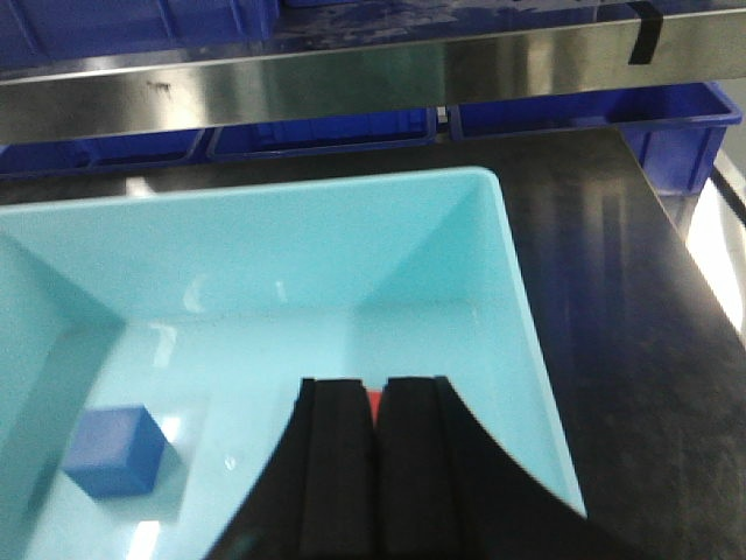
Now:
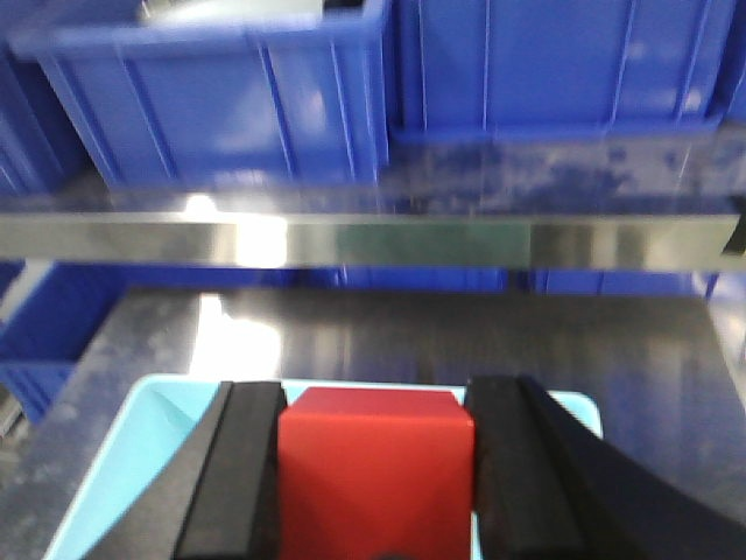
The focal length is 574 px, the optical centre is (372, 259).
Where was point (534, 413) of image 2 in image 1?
on the gripper
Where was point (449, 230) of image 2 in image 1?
[344, 62]
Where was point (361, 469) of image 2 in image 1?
out of view
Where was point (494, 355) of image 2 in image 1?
hidden
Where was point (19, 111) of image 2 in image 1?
out of view
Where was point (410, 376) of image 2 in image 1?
hidden
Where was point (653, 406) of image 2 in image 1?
[568, 222]
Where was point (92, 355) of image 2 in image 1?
out of view
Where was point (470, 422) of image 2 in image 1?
on the gripper
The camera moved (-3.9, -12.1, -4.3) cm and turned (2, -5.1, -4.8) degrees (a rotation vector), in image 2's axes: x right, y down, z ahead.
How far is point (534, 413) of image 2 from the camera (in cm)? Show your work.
Match in image 1: it moves with the camera, so can't triangulate
Depth ≈ 9.6 cm
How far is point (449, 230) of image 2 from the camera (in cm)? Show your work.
Match in image 1: (344, 62)
Lens distortion: small
With the camera's turn undone = (344, 62) rotated by (-2, 5.1, 4.8) degrees = (411, 84)
Parallax in y = 84 - 230 = -146 px
Pixels from centre = 84 - 259 = -175 px
Depth = (focal length * move down - pixels from centre * move ahead) / parallax = (574 * (-12.1) - (-175) * (-4.3)) / (-146) = (-6945.4 - 752.5) / (-146) = -7697.9 / (-146) = 52.7 cm
